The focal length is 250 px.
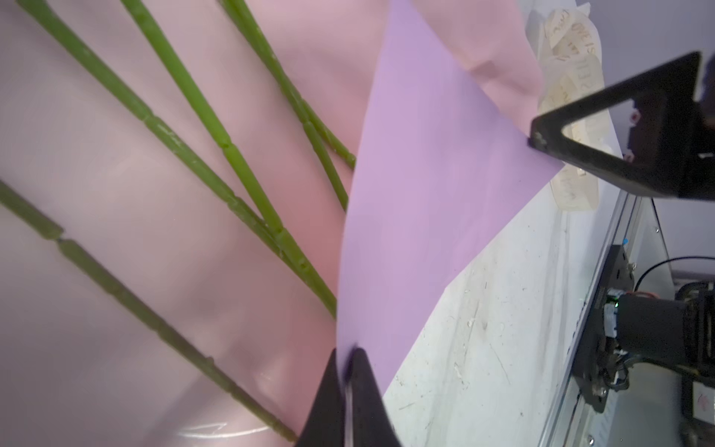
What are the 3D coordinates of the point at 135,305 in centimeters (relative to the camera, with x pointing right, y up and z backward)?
(-7.8, -2.9, -9.1)

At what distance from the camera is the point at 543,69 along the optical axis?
0.246 m

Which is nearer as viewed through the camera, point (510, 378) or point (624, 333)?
point (510, 378)

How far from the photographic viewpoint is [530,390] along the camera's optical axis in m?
0.224

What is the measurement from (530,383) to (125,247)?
0.995 ft

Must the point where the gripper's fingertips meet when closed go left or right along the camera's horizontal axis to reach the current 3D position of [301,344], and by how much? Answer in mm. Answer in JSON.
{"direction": "left", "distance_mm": 23}

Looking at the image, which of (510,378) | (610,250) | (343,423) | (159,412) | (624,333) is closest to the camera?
(343,423)

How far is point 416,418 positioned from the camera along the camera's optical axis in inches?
6.13

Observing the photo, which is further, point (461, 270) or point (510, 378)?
point (510, 378)

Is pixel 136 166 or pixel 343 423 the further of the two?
pixel 136 166

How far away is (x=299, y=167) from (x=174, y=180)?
52mm

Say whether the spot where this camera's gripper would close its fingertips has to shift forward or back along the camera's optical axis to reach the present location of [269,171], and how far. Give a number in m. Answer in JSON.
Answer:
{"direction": "forward", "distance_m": 0.024}

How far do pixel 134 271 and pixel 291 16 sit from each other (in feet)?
0.425

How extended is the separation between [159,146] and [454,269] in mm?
180

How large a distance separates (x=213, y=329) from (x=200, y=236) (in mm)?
36

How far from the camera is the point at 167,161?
9.8 centimetres

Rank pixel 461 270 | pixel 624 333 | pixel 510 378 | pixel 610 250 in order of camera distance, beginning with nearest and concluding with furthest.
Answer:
pixel 461 270 → pixel 510 378 → pixel 624 333 → pixel 610 250

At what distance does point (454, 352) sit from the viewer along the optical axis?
0.176 m

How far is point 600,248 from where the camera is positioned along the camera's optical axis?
1.074 ft

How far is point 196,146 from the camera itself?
0.103 m

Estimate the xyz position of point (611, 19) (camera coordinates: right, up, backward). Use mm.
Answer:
(379, 273, -366)

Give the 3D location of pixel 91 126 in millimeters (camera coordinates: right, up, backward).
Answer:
(-90, 30, -87)

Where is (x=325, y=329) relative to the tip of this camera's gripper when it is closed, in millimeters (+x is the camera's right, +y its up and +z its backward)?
(-13, -1, -34)

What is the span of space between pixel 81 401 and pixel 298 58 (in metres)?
0.154

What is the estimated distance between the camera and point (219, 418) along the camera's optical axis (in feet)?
0.335

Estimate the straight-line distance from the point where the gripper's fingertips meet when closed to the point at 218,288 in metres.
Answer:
0.061

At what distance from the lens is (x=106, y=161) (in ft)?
0.291
